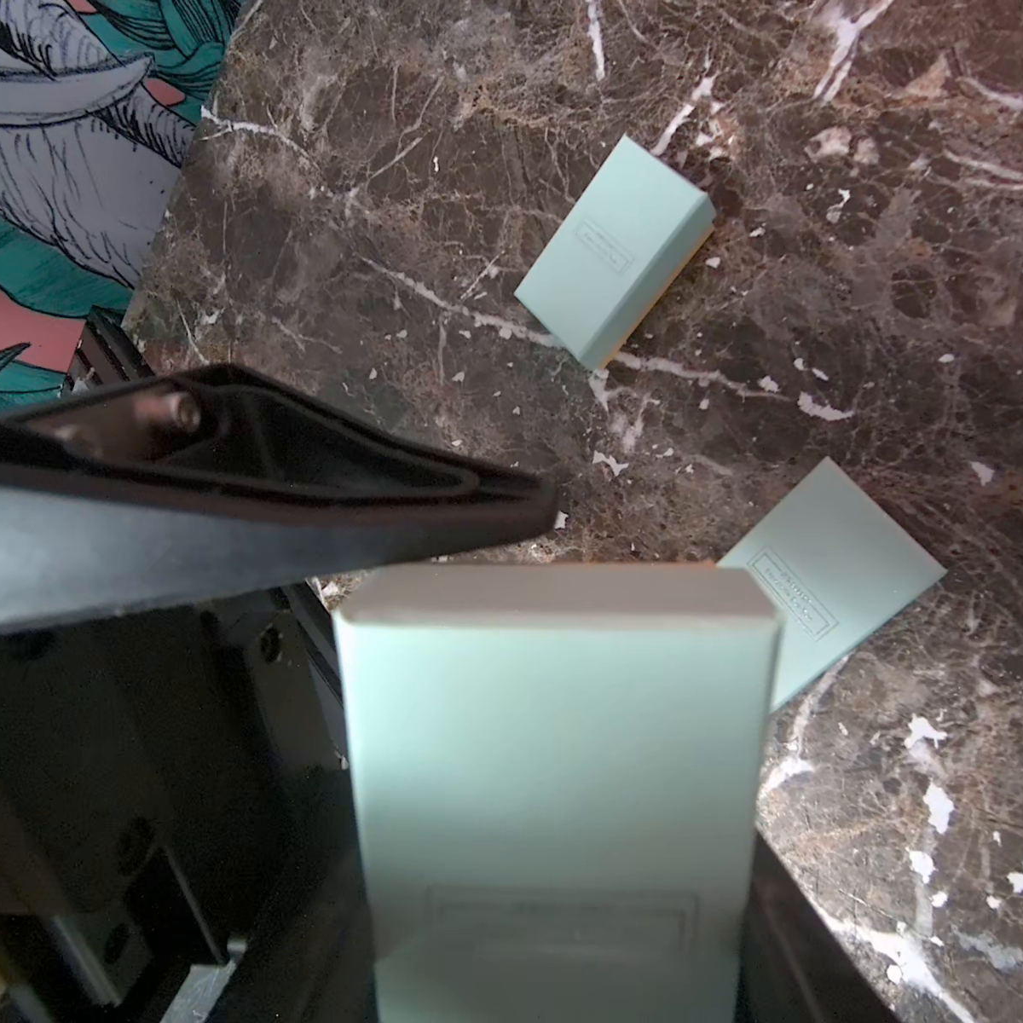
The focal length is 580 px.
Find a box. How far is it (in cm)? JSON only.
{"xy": [557, 697], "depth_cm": 6.8}
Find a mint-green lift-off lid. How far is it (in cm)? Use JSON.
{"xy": [625, 243], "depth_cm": 24.9}
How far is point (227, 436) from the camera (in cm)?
10.7
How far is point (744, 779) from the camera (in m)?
0.07
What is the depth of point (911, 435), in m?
0.22
